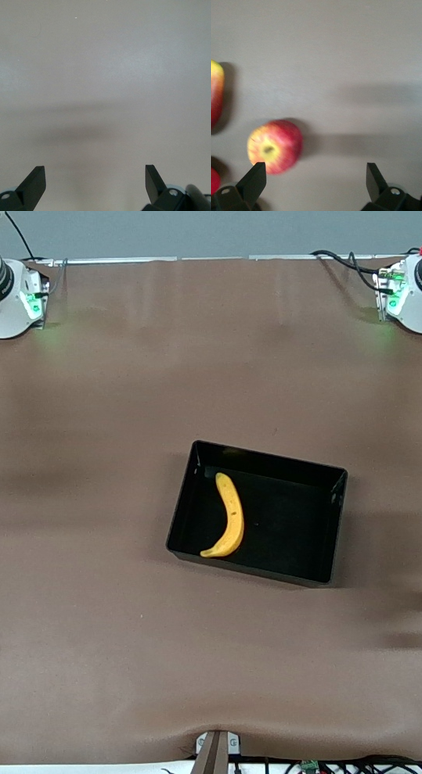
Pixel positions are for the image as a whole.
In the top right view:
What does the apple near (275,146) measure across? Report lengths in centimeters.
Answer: 7.3 cm
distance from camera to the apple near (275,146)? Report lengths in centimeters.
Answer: 20.9 cm
